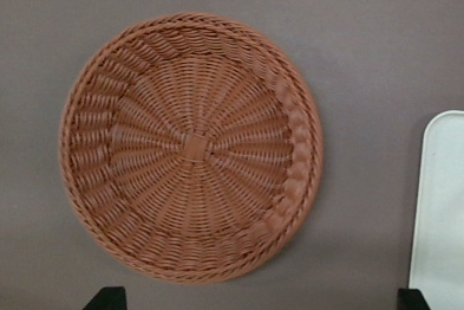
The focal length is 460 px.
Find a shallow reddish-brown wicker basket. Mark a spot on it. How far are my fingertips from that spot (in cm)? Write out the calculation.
Where the fingertips would meet: pixel (265, 295), depth ≈ 16.3 cm
Shallow reddish-brown wicker basket: pixel (193, 135), depth ≈ 53.1 cm
Ahead = object depth − fingertip depth = 53.1 − 16.3 = 36.8 cm
Right of the fingertips ≈ -11.1 cm
Down from the fingertips ≈ -6.7 cm
Total distance = √(ahead² + right² + down²) = √(36.8² + (-11.1)² + (-6.7)²) = 39.0 cm
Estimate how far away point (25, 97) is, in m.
0.56
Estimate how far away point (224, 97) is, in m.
0.53
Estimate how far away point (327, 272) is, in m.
0.54
